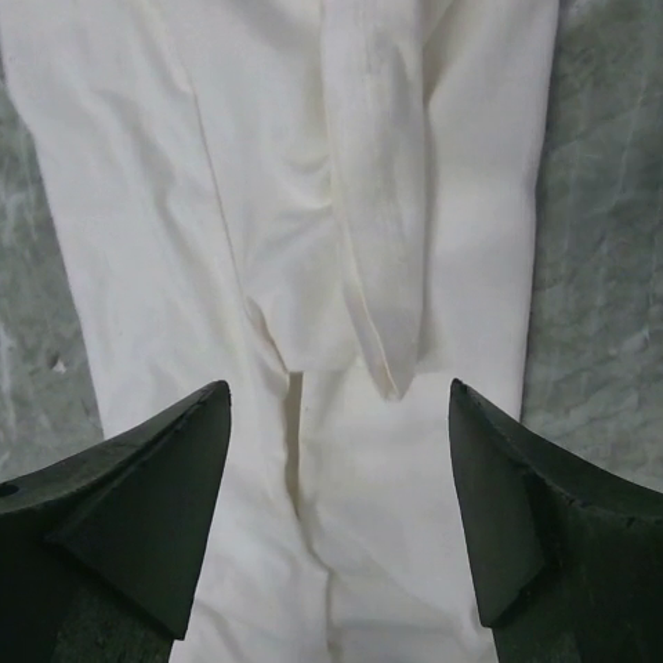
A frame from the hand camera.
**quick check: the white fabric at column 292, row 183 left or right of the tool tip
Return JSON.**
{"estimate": "left"}

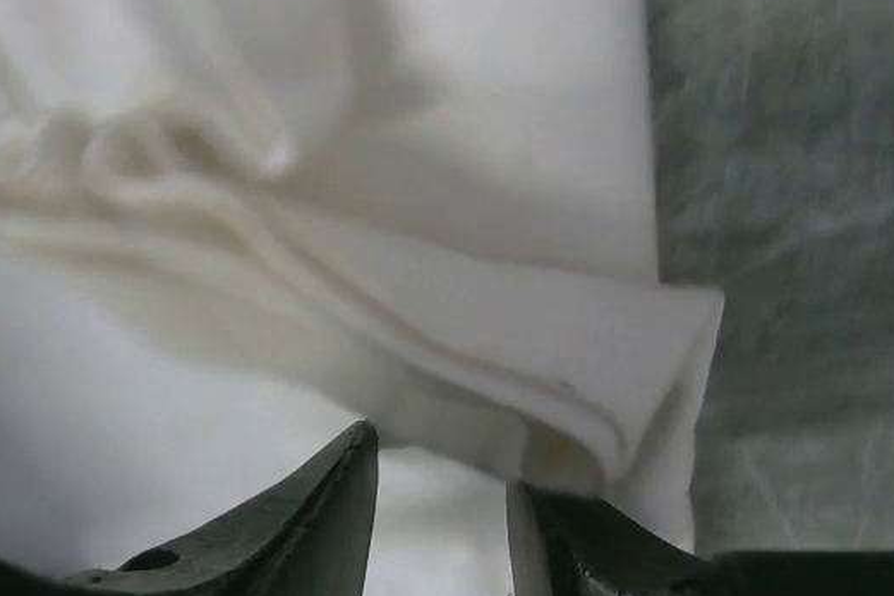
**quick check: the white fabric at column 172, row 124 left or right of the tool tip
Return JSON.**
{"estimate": "left"}

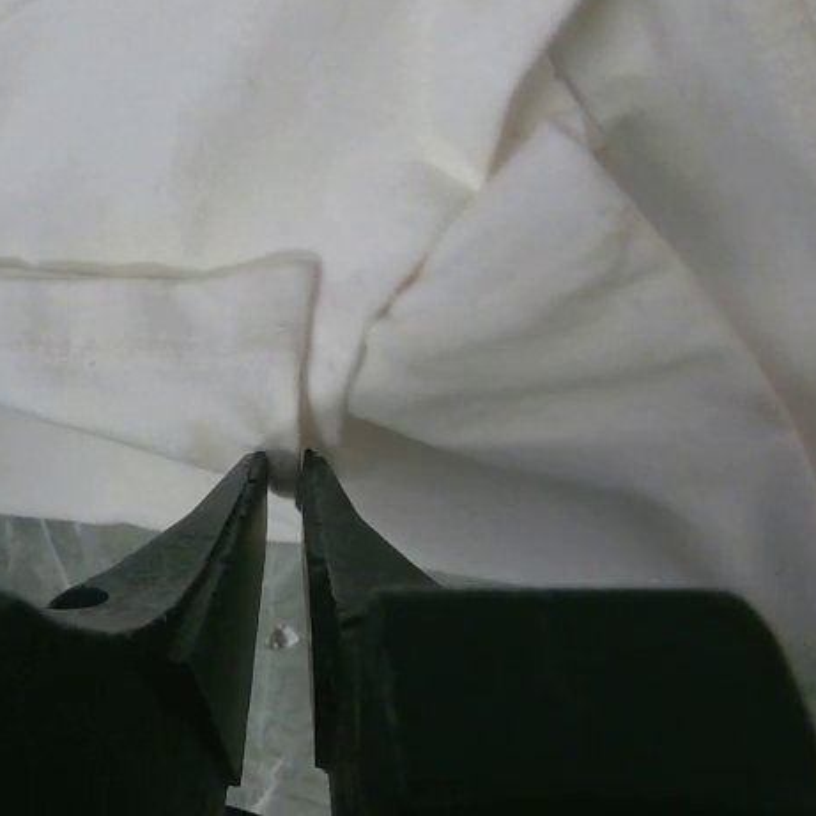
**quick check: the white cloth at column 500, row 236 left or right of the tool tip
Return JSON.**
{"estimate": "right"}

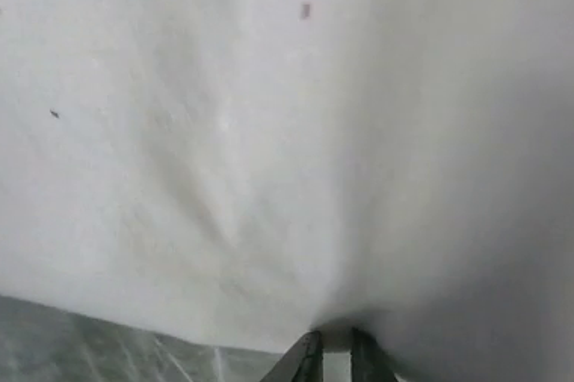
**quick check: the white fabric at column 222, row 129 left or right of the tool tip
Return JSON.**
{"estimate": "left"}

